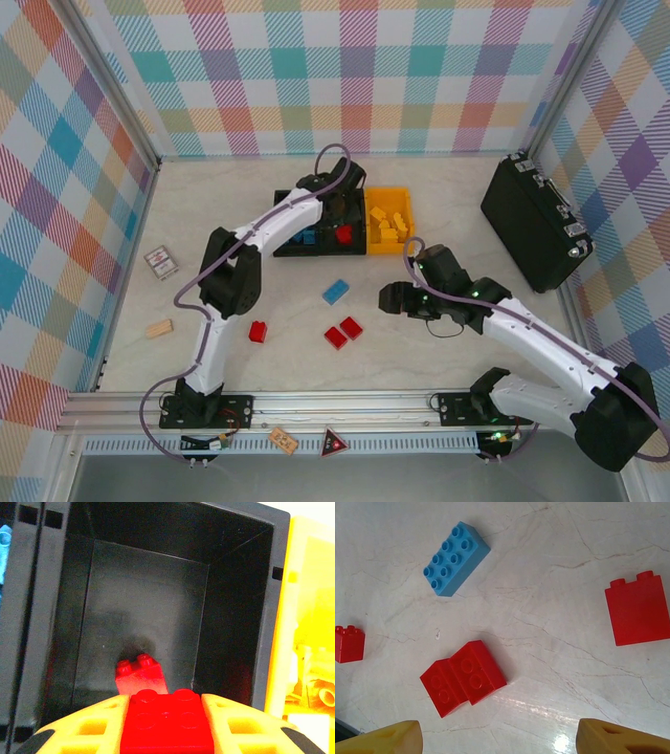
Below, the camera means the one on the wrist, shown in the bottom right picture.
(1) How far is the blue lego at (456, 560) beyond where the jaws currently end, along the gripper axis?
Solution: About 6.5 inches
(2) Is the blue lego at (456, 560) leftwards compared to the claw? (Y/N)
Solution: Y
